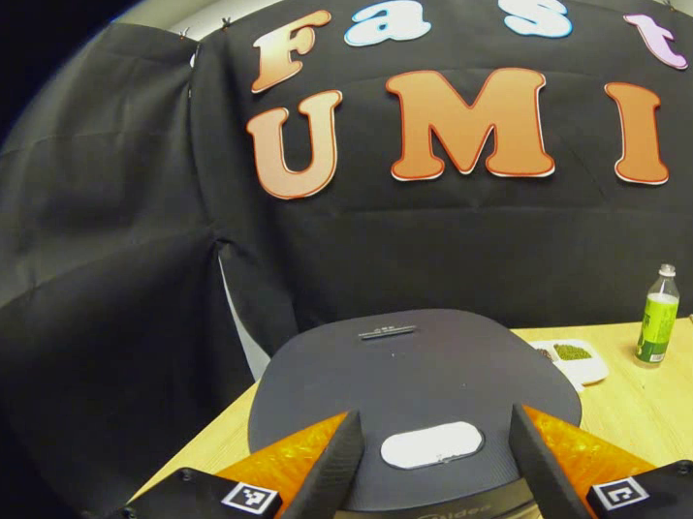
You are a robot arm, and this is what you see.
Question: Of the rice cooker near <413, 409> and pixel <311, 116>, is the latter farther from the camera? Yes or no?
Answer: Yes.

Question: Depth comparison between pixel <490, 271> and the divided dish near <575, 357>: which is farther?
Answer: Pixel <490, 271>.

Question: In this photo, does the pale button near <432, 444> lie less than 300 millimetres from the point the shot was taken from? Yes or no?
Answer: Yes.

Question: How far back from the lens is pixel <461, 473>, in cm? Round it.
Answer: Approximately 10 centimetres.

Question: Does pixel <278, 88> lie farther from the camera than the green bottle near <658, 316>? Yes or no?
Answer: Yes.

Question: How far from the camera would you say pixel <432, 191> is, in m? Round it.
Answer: Approximately 0.68 metres.

